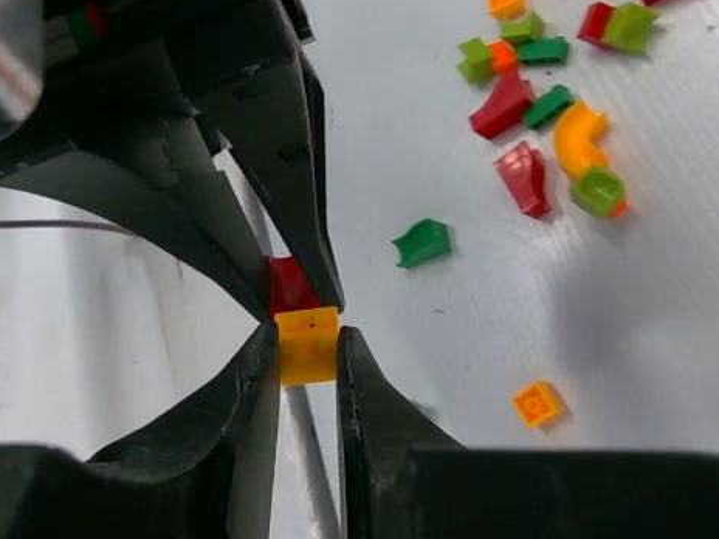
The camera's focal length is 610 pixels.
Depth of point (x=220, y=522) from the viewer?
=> It's 6.5 centimetres away.
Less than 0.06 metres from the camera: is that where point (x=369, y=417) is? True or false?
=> false
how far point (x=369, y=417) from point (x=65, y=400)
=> 62.7 centimetres or so.
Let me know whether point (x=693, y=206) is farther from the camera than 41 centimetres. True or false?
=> false
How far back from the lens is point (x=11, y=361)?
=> Roughly 71.9 centimetres from the viewpoint.
